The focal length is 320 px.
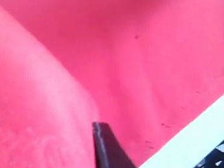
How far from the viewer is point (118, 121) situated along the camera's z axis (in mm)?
359

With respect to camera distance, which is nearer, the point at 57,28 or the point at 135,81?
the point at 57,28

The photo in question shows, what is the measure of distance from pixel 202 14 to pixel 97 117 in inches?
7.82

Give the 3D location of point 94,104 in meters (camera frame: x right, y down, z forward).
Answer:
(-0.018, 0.021, 0.332)

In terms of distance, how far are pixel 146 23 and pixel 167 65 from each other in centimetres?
6.2

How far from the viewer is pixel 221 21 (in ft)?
1.452

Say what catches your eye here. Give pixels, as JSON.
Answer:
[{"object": "red cloth", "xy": [10, 161]}]

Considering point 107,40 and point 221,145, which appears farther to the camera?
point 221,145

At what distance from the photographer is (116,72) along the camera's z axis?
0.347 meters

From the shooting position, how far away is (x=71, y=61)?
1.022 ft

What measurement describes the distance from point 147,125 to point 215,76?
0.134 metres

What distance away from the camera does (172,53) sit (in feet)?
1.294

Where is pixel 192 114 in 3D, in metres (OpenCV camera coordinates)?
(0.104, 0.038, 0.433)

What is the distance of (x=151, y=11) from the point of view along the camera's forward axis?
0.363 meters

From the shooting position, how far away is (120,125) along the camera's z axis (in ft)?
1.186

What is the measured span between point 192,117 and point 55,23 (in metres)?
0.233

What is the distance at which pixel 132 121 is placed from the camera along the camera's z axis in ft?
1.217

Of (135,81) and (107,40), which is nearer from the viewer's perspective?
(107,40)
